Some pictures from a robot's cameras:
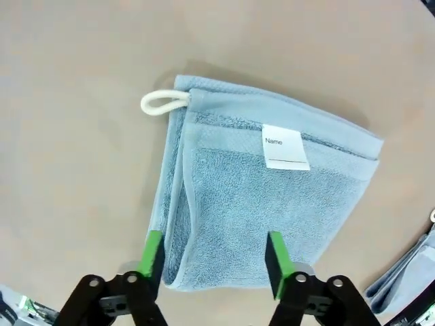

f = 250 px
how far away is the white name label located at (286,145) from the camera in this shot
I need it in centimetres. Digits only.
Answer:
17.1
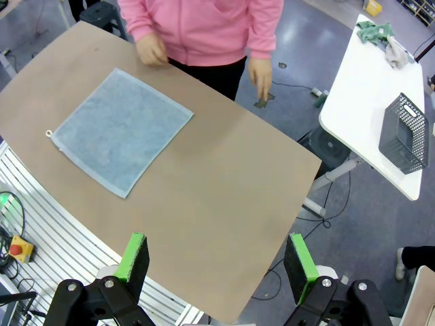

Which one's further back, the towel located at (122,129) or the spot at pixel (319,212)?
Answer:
spot at pixel (319,212)
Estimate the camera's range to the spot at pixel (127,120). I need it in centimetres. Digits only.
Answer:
73.0
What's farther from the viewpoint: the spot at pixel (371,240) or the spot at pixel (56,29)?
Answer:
spot at pixel (56,29)
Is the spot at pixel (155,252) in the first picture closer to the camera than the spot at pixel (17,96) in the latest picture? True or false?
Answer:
True.
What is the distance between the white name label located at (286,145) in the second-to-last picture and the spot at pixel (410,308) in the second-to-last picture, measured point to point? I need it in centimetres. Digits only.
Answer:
165.6
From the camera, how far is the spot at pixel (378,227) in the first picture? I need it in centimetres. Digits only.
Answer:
25.1
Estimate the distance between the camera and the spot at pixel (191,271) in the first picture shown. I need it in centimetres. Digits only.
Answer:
20.2
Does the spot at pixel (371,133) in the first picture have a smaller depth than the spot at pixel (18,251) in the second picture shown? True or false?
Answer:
True.
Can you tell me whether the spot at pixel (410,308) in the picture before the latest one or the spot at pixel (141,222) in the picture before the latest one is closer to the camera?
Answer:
spot at pixel (141,222) in the picture before the latest one
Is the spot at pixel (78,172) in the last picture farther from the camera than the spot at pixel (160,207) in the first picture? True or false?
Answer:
True.
